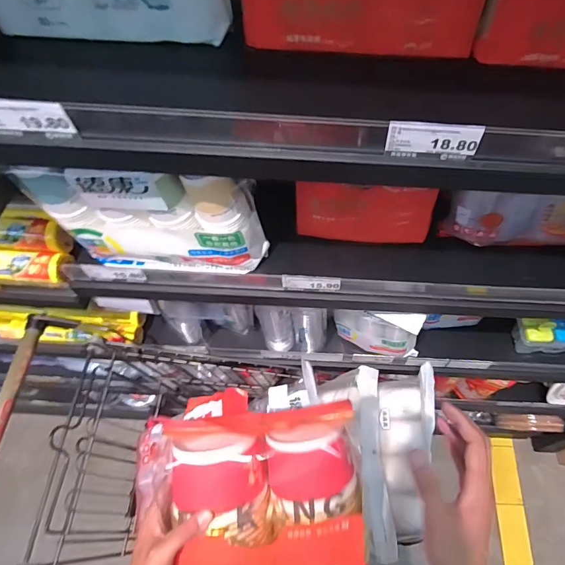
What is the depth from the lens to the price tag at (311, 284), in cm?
63.3
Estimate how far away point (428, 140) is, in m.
0.397
